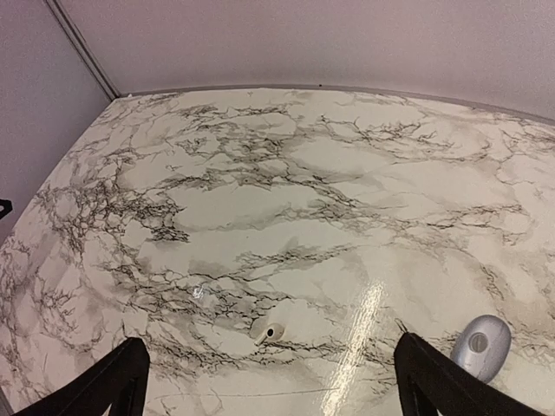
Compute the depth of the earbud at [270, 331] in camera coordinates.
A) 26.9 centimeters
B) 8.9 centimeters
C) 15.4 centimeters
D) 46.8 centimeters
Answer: A) 26.9 centimeters
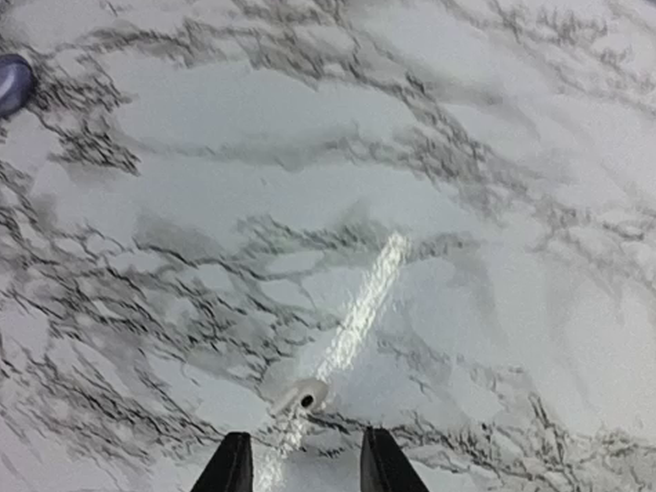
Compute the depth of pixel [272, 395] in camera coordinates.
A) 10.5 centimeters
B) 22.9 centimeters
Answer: B) 22.9 centimeters
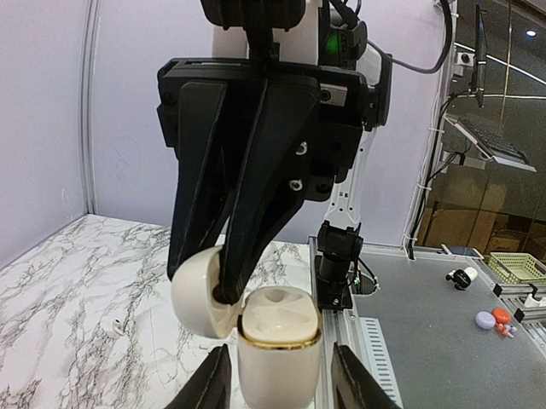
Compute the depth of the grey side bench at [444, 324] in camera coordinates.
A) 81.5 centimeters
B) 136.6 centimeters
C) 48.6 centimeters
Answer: C) 48.6 centimeters
